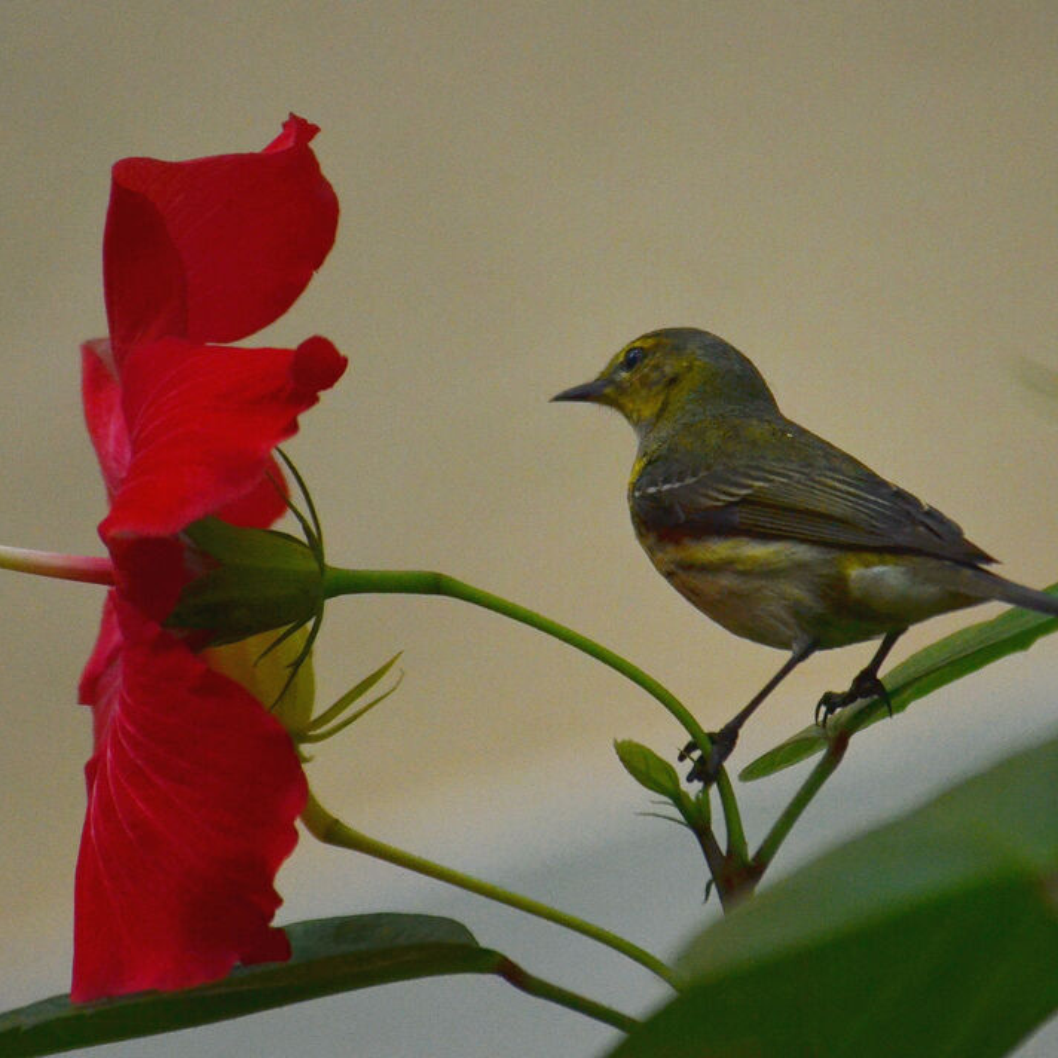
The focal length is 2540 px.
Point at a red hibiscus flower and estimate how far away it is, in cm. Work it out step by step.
Location: (170, 477)
Opposite edges: (164, 988), (219, 161)
Apparent size = sqrt((219 - 164)**2 + (988 - 161)**2) = 829 px
Physical size ~ 16.4 cm
Distance = focal length * physical size / apparent size = 2540 * 16.4 / 829 = 50.2 cm
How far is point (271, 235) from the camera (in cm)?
53.7
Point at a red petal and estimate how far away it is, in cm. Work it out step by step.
Location: (179, 822)
Opposite edges: (173, 987), (185, 648)
Apparent size = sqrt((185 - 173)**2 + (987 - 648)**2) = 339 px
Physical size ~ 6.6 cm
Distance = focal length * physical size / apparent size = 2540 * 6.6 / 339 = 49.5 cm
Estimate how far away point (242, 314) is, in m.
0.536
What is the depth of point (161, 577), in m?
0.501
